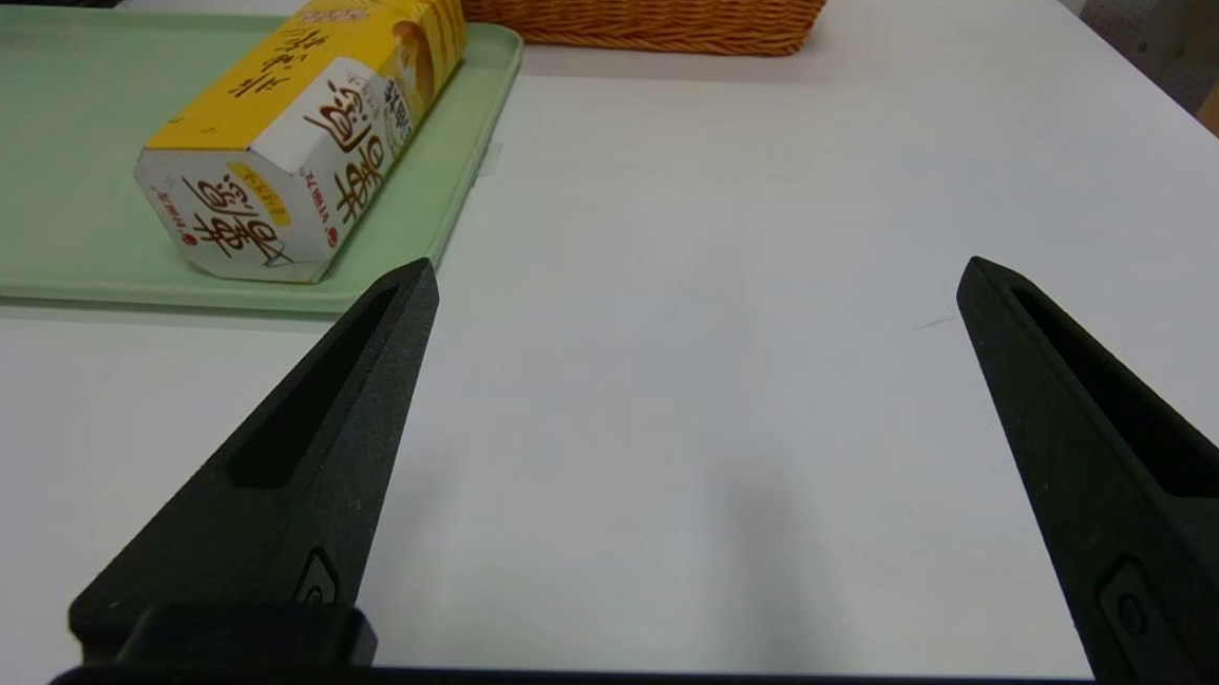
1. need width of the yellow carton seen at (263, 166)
7.5 cm
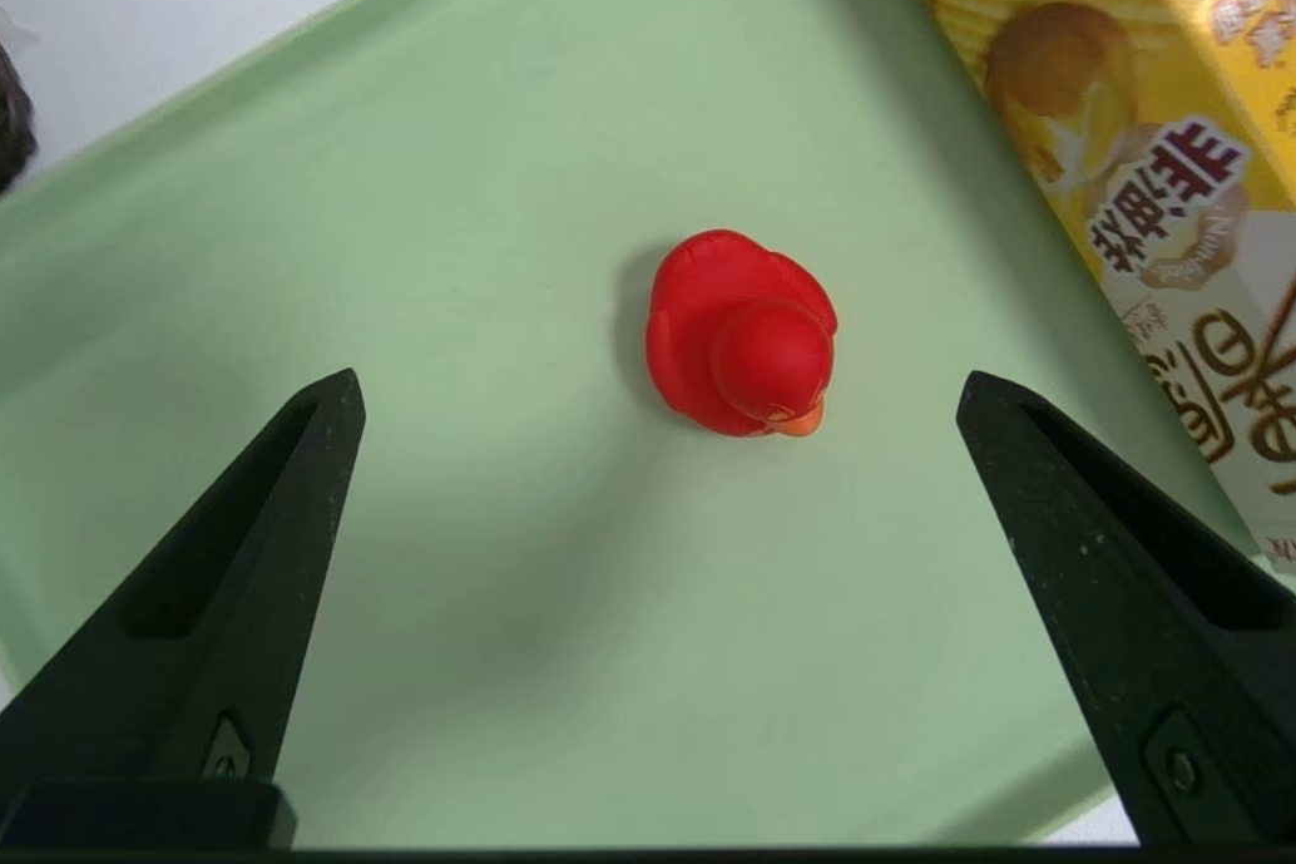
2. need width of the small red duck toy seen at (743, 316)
4.5 cm
